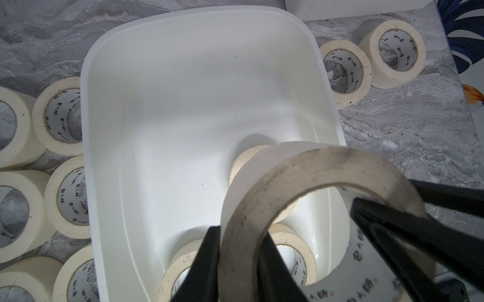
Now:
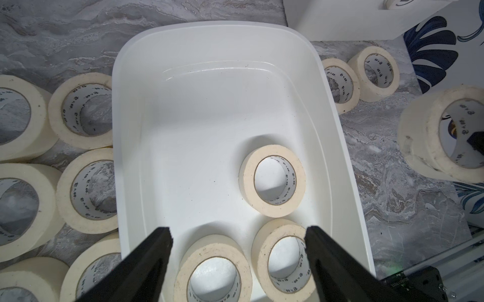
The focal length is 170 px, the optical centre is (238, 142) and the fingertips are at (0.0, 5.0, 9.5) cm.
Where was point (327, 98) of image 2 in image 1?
[323, 88]
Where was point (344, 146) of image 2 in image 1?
[342, 143]
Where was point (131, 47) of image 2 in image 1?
[100, 47]
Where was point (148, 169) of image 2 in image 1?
[131, 172]
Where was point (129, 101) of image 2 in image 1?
[104, 105]
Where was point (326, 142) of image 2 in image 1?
[324, 141]
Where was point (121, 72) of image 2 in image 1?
[90, 74]
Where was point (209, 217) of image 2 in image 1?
[197, 221]
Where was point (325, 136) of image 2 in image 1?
[323, 133]
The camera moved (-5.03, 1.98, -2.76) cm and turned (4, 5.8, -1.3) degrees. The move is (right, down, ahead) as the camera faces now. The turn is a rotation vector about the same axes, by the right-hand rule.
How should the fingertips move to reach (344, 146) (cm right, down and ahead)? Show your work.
In image 1: (342, 143)
Lens distortion: small
Corrected for the turn = (342, 143) rotated by (-4, -5.8, 1.3) degrees = (320, 157)
Parallax in x = 320 - 344 = -24 px
Pixels from centre = 320 - 238 = 82 px
Depth = (focal length * move right - pixels from centre * move ahead) / parallax = (170 * (-5.03) - 82 * (-2.76)) / (-24) = (-855.1 - (-226.32)) / (-24) = -628.78 / (-24) = 26.2 cm
Right of the camera = (x - centre x) * depth / focal length = (344 - 238) * 26.2 / 170 = 16.3 cm
Down from the camera = (y - centre y) * depth / focal length = (146 - 142) * 26.2 / 170 = 0.6 cm
From the fingertips = (right, down, depth) - fingertips = (16.3, 0.6, 26.2) - (0.0, 5.0, 9.5) = (16.3, -4.4, 16.7) cm
Would closing now pinch that exact spot? no
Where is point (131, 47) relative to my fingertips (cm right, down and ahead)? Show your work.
In image 1: (100, 47)
Lens distortion: small
Corrected for the turn = (100, 47) rotated by (-4, -5.8, 1.3) degrees = (77, 51)
Parallax in x = 77 - 131 = -54 px
Pixels from centre = 77 - 238 = -161 px
Depth = (focal length * move right - pixels from centre * move ahead) / parallax = (170 * (-5.03) - (-161) * (-2.76)) / (-54) = (-855.1 - 444.36) / (-54) = -1299.46 / (-54) = 24.1 cm
Right of the camera: about -15.2 cm
Down from the camera: about -12.6 cm
From the fingertips = (right, down, depth) - fingertips = (-15.2, -12.6, 24.1) - (0.0, 5.0, 9.5) = (-15.2, -17.6, 14.6) cm
Would closing now pinch that exact spot? no
